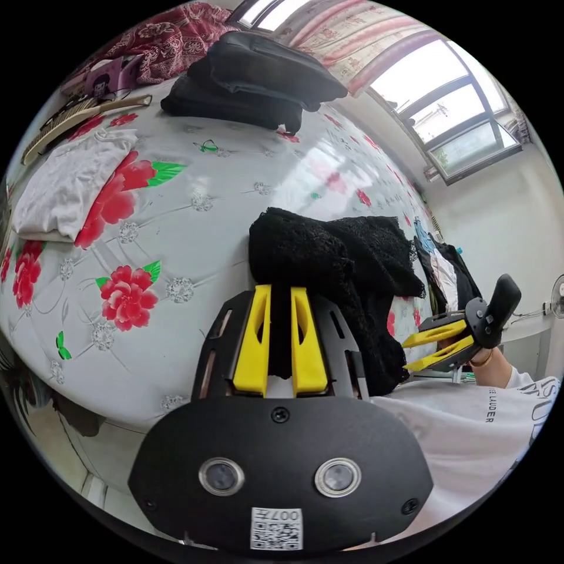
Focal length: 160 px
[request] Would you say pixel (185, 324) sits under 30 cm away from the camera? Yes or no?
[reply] Yes.
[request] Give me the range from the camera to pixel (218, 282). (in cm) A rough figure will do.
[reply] 25 cm.
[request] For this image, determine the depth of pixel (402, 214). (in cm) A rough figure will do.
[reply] 81 cm.
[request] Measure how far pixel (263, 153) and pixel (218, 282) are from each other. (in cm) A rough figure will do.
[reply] 38 cm.
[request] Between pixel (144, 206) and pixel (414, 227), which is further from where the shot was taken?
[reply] Pixel (414, 227).
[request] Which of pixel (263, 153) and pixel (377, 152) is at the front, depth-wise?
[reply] Pixel (263, 153).
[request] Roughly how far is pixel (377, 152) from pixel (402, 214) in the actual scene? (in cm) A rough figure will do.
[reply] 84 cm.
